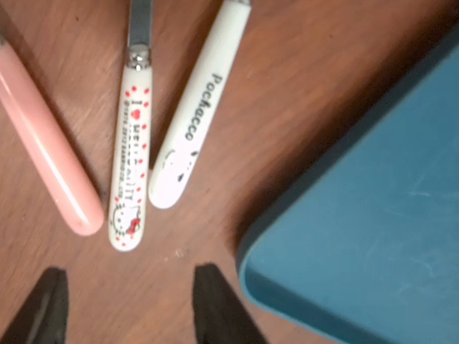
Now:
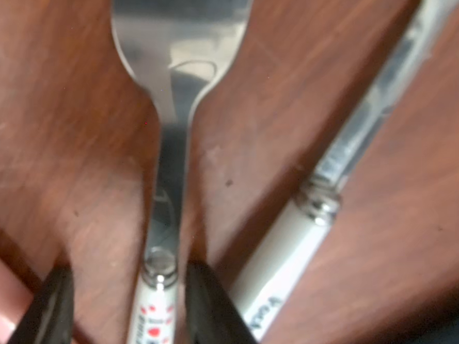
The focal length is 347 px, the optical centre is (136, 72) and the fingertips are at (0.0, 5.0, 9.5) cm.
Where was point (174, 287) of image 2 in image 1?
[149, 70]
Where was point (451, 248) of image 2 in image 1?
[341, 55]
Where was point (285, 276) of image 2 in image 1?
[225, 54]
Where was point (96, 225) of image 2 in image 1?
[91, 30]
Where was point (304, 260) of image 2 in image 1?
[237, 38]
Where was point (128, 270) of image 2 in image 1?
[114, 75]
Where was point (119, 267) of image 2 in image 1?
[108, 76]
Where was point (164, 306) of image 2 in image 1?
[142, 87]
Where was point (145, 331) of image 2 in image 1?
[130, 114]
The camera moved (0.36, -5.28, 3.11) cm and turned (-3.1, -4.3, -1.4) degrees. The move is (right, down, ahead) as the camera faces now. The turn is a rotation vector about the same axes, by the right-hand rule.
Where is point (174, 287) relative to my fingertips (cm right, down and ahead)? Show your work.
In image 1: (149, 70)
Lens distortion: small
With the camera's turn undone = (149, 70) rotated by (3.1, 4.3, 1.4) degrees = (176, 52)
Disparity in y = 52 - 287 = -235 px
Pixels from centre = 52 - 72 = -20 px
Depth = (focal length × move down - pixels from centre × move ahead) / disparity = (347 × (-5.28) - (-20) × 3.11) / (-235) = (-1832.16 - (-62.2)) / (-235) = -1769.96 / (-235) = 7.5 cm
Right of the camera ≈ 0.8 cm
Down from the camera ≈ 4.4 cm
Offset = (right, down, depth) - fingertips = (0.8, 4.4, 7.5) - (0.0, 5.0, 9.5) = (0.8, -0.6, -2.0) cm
Is that point where the fingertips would close? maybe
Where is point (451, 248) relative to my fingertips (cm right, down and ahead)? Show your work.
In image 1: (341, 55)
Lens distortion: small
With the camera's turn undone = (341, 55) rotated by (3.1, 4.3, 1.4) degrees = (379, 40)
Disparity in y = 40 - 248 = -208 px
Pixels from centre = 40 - 72 = -32 px
Depth = (focal length × move down - pixels from centre × move ahead) / disparity = (347 × (-5.28) - (-32) × 3.11) / (-208) = (-1832.16 - (-99.52)) / (-208) = -1732.64 / (-208) = 8.3 cm
Right of the camera ≈ 7.6 cm
Down from the camera ≈ 3.9 cm
Offset = (right, down, depth) - fingertips = (7.6, 3.9, 8.3) - (0.0, 5.0, 9.5) = (7.6, -1.1, -1.2) cm
Is that point where the fingertips would close? no
